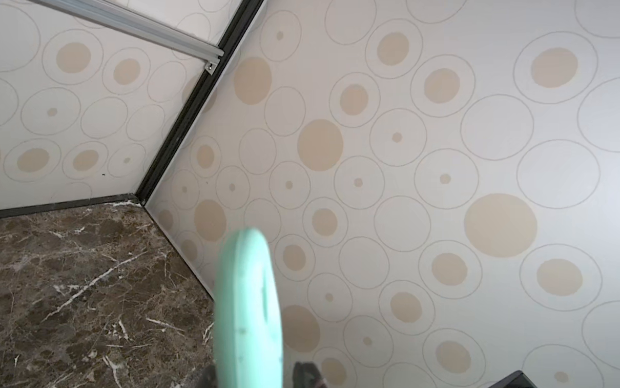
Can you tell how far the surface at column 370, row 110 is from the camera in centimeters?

Its depth is about 71.2 cm.

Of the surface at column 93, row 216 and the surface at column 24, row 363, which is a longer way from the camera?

The surface at column 93, row 216 is the farther one.

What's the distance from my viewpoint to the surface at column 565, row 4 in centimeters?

Roughly 59.2 cm.

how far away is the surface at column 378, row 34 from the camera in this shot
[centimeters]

Depth: 69.1 cm.

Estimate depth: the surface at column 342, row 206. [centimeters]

The camera is 75.2 cm from the surface at column 342, row 206.

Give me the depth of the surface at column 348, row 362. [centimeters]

Roughly 78.4 cm from the viewpoint.

